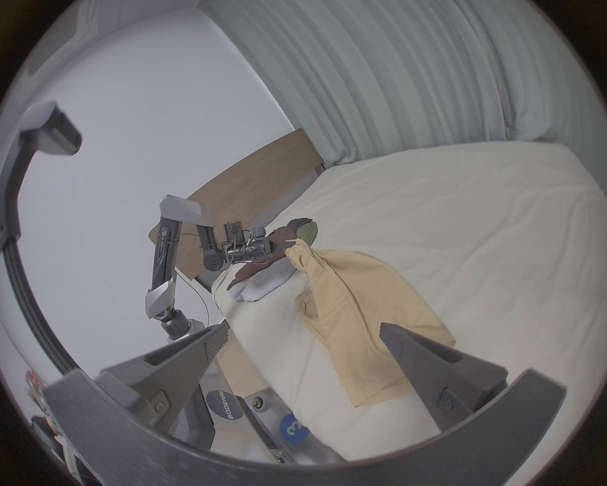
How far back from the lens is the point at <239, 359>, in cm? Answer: It's 97.6 cm away.
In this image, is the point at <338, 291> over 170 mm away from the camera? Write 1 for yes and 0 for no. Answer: 1
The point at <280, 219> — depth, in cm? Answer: About 110.8 cm.
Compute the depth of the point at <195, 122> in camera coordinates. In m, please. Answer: I'd estimate 0.879 m.
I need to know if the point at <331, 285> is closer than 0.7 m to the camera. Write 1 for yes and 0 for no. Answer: 1
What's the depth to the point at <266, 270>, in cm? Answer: Its depth is about 67.0 cm.
